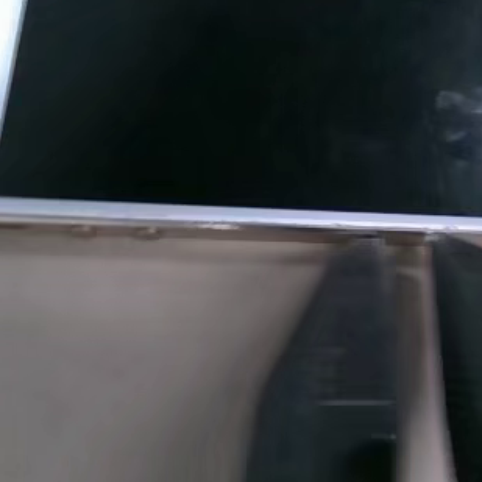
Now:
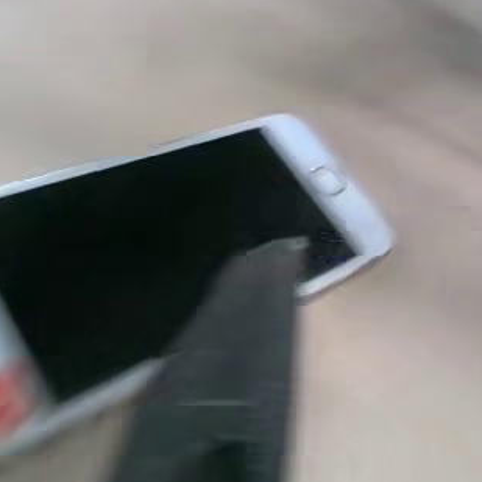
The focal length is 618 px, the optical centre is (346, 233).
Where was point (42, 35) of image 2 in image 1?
out of view
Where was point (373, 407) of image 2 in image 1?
out of view
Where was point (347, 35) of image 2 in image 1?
out of view
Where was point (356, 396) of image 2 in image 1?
out of view
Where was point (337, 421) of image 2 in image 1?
out of view
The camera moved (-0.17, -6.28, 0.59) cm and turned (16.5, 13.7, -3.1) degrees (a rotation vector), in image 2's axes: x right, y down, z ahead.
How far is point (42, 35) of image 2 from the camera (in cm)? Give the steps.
In image 1: out of view, so can't triangulate
Depth ≈ 16.9 cm
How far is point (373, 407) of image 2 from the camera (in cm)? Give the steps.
In image 1: out of view, so can't triangulate
Depth ≈ 14.3 cm
